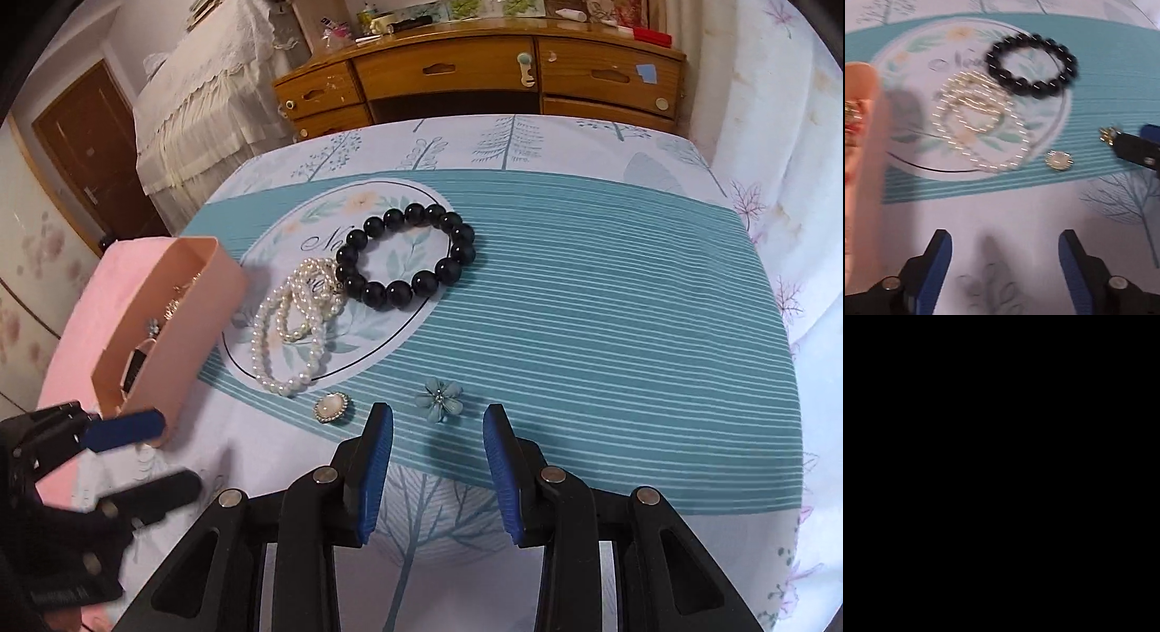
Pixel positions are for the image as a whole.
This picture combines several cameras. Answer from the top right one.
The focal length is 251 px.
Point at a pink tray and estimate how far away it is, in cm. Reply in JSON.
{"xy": [865, 138], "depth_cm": 13.6}
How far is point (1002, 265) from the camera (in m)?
0.155
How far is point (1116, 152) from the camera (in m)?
0.174
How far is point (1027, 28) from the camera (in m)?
0.266
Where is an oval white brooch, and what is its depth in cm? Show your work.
Position in the image: (1058, 160)
Opposite edges: (1045, 156), (1072, 165)
Size in pixels = sqrt((1072 - 1045)^2 + (165 - 156)^2) = 28 px
True size ≈ 2.1 cm
Depth = focal length * true size / size in pixels = 251 * 2.1 / 28 = 18.8 cm
